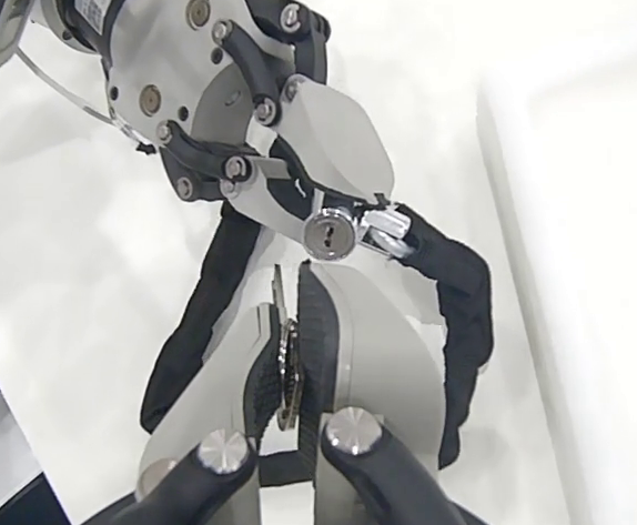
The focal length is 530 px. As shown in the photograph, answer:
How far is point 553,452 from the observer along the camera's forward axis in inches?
9.57

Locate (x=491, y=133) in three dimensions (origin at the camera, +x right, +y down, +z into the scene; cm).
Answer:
(7.8, -5.9, 25.2)

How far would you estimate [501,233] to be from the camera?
10.70 inches

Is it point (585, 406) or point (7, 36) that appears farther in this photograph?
point (585, 406)

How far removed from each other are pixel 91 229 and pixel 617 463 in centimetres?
31.9

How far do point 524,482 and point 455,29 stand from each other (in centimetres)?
24.0

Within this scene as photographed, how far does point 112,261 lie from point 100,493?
0.143 metres

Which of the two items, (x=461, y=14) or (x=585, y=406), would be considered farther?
(x=461, y=14)

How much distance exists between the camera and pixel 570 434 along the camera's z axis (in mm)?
207

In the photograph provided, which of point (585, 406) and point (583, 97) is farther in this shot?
point (583, 97)

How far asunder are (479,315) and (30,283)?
0.294 meters

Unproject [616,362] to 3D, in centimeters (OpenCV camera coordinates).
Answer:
(11.8, 4.0, 21.0)

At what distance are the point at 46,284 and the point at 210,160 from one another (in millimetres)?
205

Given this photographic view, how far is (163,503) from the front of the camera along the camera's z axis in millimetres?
73

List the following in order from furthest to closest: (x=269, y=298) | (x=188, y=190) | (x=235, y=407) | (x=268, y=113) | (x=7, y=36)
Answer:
1. (x=269, y=298)
2. (x=188, y=190)
3. (x=268, y=113)
4. (x=7, y=36)
5. (x=235, y=407)

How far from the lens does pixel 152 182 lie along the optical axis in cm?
34.0

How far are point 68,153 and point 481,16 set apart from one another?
0.275m

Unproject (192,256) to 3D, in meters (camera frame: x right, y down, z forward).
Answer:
(-0.079, -0.003, 0.320)

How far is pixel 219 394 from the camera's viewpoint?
96 millimetres

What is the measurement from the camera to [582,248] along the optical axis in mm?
224

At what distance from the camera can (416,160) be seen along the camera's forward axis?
29.2cm

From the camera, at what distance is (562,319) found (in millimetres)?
214

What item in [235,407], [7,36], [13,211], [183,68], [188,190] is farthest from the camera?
[13,211]
